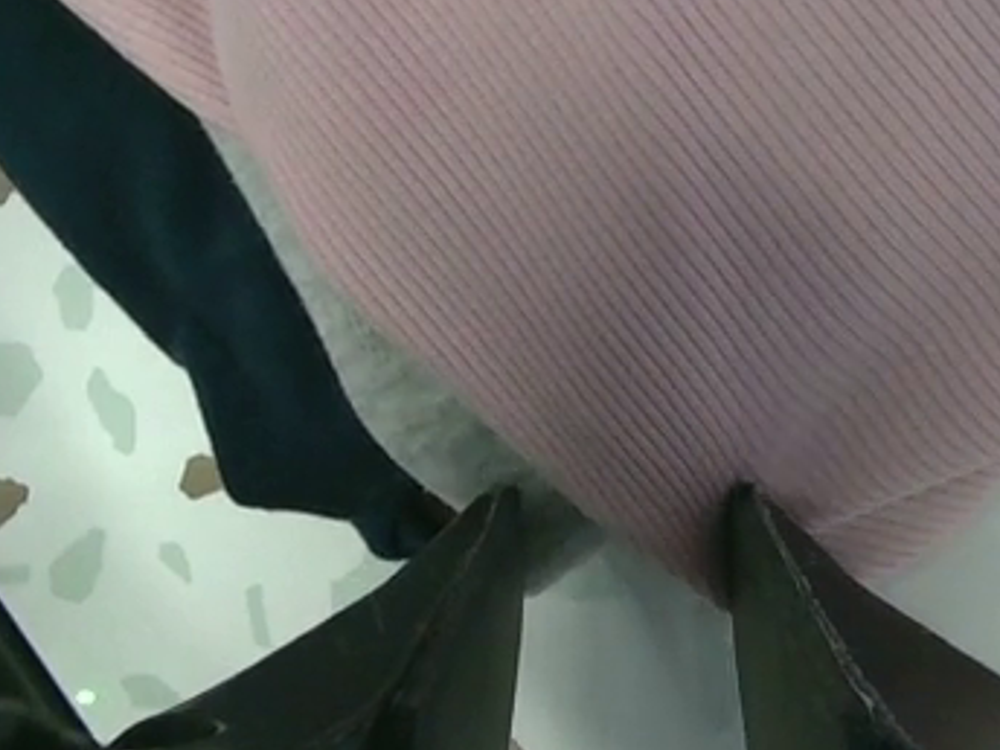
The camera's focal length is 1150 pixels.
which way to nudge the arm for the pink cloth @ 800,77, left or right
right
How much farther forward along the tool axis is the pink cloth @ 800,77 than the fingertips in centimeters? Digits only.
2.2
